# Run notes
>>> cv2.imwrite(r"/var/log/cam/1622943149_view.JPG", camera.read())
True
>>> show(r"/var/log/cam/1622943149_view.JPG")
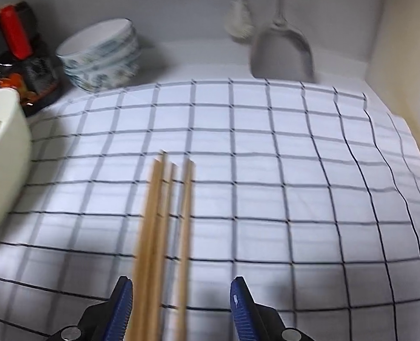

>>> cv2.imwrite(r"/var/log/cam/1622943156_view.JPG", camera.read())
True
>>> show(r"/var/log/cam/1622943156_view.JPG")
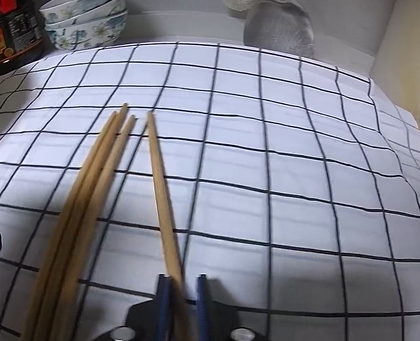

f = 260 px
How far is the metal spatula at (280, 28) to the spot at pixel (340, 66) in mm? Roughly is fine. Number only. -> 175
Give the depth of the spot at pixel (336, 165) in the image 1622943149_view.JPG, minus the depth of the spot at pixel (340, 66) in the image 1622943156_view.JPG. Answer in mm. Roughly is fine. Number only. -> -133
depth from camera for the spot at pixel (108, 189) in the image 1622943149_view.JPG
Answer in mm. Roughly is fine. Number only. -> 246
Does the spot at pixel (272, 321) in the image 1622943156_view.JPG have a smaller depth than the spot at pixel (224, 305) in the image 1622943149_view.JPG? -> yes
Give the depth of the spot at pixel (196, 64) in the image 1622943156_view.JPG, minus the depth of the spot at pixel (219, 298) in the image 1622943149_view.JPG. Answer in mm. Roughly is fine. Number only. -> 99
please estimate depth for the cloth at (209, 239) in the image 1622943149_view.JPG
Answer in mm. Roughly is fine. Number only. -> 209
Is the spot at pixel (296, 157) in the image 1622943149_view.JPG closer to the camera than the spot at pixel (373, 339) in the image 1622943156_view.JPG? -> no
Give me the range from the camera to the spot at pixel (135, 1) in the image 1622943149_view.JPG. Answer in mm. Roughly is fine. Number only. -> 355
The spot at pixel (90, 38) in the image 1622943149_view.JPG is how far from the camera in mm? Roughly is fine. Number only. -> 349
